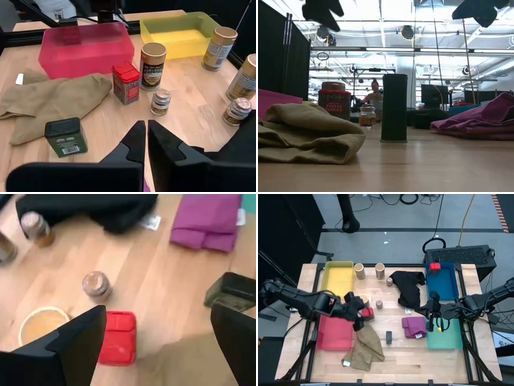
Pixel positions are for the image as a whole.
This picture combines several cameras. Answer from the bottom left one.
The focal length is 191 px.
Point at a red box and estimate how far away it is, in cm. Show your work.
Position in the image: (116, 338)
Opposite edges: (116, 366), (118, 310)
Apparent size = √((118 - 116)² + (366 - 310)²) = 56 px
Actual size ≈ 6.6 cm
Depth = focal length × actual size / apparent size = 191 × 6.6 / 56 = 22.5 cm
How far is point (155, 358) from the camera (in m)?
0.269
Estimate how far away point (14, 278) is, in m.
0.353
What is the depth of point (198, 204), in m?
0.373
